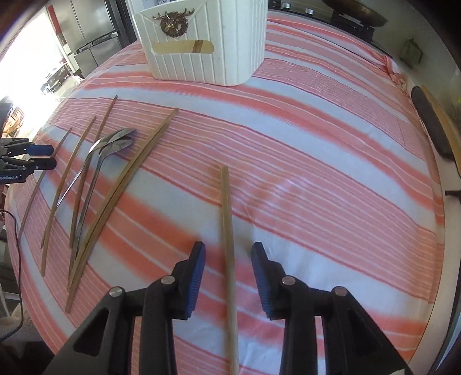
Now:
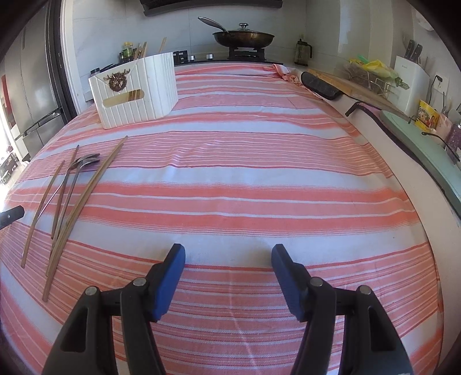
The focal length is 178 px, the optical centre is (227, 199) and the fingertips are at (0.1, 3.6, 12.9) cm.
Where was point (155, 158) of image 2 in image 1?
[209, 178]
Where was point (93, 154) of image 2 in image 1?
[127, 132]
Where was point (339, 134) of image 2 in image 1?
[429, 223]
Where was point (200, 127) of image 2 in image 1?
[287, 135]
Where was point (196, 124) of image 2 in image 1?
[283, 126]
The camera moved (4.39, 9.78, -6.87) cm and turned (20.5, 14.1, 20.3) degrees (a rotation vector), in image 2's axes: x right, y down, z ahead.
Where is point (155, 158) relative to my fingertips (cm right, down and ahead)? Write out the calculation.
Same point in image 1: (209, 178)
Lens distortion: small
Corrected for the turn = (209, 178) rotated by (-20.5, -14.1, -20.3) degrees = (167, 259)
Parallax in y = 259 - 158 = 101 px
Pixels from centre = 259 - 199 = 60 px
Depth = (focal length * move down - pixels from centre * move ahead) / parallax = (178 * 9.78 - 60 * (-6.87)) / 101 = (1740.84 - (-412.2)) / 101 = 2153.04 / 101 = 21.3 cm
Right of the camera: about -9.4 cm
Down from the camera: about -5.4 cm
Offset = (right, down, depth) - fingertips = (-9.4, -5.4, 21.3) - (0.1, 3.6, 12.9) = (-9.5, -9.0, 8.4) cm
Is that point where the fingertips would close? no
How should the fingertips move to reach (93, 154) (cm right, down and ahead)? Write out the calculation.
Same point in image 1: (127, 132)
Lens distortion: too large to triangulate
Estimated depth: about 20.3 cm
Right of the camera: about -19.9 cm
Down from the camera: about -6.7 cm
Offset = (right, down, depth) - fingertips = (-19.9, -6.7, 20.3) - (0.1, 3.6, 12.9) = (-20.0, -10.3, 7.4) cm
Is that point where the fingertips would close? no
